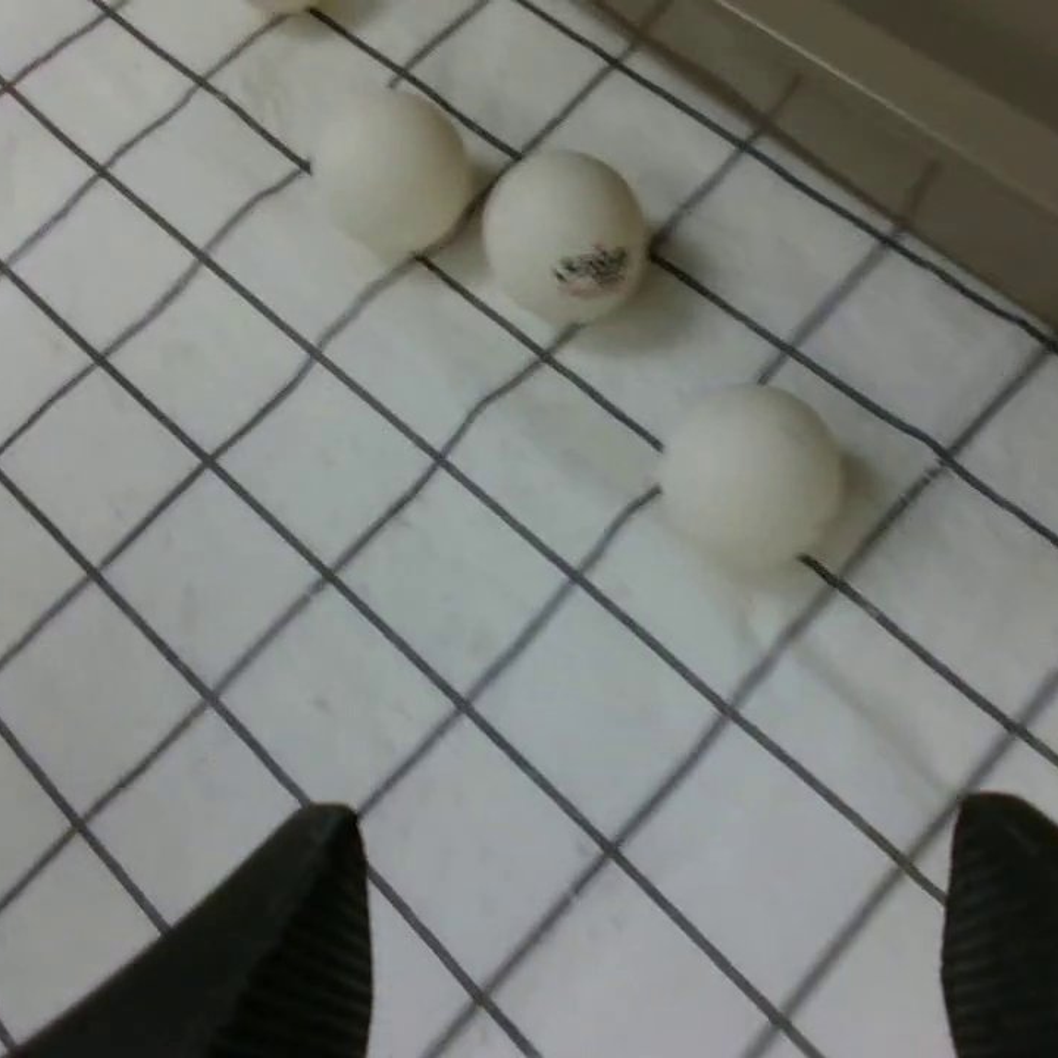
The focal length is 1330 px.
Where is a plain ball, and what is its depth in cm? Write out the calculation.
Pixel: (394, 174)
Edge pixels: (348, 106), (437, 240)
Apparent size = √((437 - 348)² + (240 - 106)²) = 161 px
Physical size ≈ 3.9 cm
Depth = focal length · physical size / apparent size = 1330 · 3.9 / 161 = 32.2 cm
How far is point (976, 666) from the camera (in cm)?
28.9
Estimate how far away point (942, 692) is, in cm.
28.9
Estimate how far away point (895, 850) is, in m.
0.274
